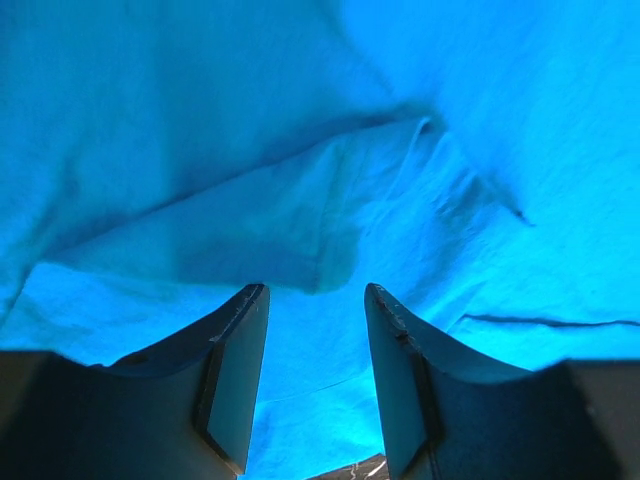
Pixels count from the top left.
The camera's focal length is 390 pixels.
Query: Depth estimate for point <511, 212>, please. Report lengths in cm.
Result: 17.3
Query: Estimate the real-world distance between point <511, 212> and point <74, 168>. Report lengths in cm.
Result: 16.9
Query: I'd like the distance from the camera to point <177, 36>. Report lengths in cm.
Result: 10.7
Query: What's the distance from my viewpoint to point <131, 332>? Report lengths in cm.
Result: 14.8
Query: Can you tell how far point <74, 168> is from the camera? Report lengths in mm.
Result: 116
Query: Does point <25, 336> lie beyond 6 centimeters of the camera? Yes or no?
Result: Yes.
